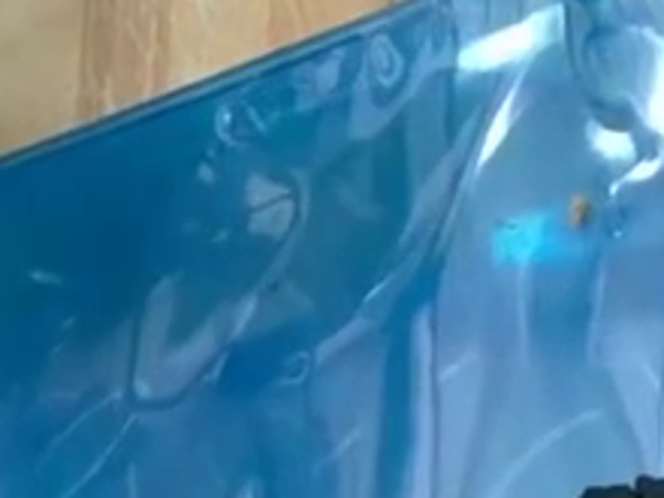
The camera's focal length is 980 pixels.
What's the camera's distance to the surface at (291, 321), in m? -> 0.141
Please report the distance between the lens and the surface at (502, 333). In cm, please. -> 12.4
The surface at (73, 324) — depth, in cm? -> 16.1
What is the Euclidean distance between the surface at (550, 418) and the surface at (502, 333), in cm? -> 1.3
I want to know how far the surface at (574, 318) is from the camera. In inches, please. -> 4.7
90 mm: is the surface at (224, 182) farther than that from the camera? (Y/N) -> Y.
